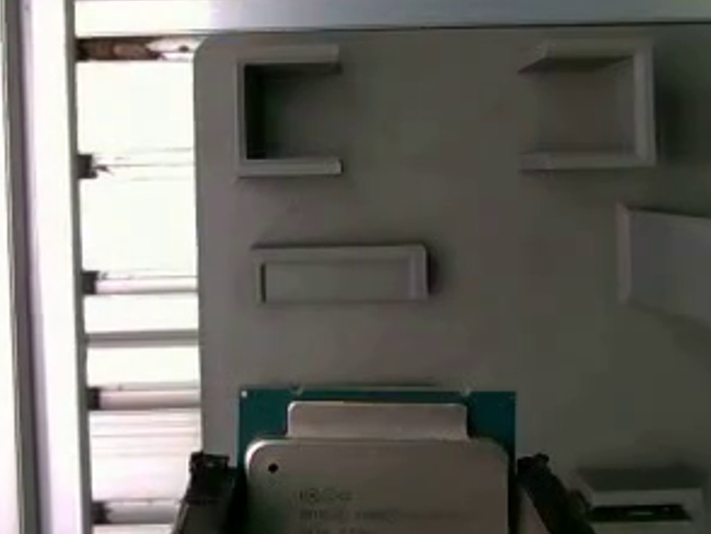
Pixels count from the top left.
Query: How far into the scene is the surface at (513,238), counting from the camera?
(A) 19 cm
(B) 32 cm
(C) 11 cm
(D) 6 cm
Result: (B)
Query: I'd like to know the distance between the surface at (344,228) and the surface at (509,346).
(A) 7 cm
(B) 11 cm
(C) 4 cm
Result: (A)
Query: At what distance from the camera does the surface at (6,395) appear?
(A) 20 cm
(B) 32 cm
Result: (B)
Query: Estimate how far from the lens the surface at (639,124) is.
(A) 28 cm
(B) 50 cm
Result: (A)
Query: camera to the surface at (114,230) distance pls
(A) 32 cm
(B) 17 cm
Result: (A)
Query: i need the depth for the surface at (51,196)
(A) 32 cm
(B) 65 cm
Result: (A)
Query: Along the viewing direction, how far away is the surface at (344,228)?
(A) 126 cm
(B) 32 cm
(C) 16 cm
(D) 63 cm
Result: (B)
Query: How much distance separates the camera from the surface at (509,346)?
(A) 60 cm
(B) 33 cm
(C) 111 cm
Result: (B)
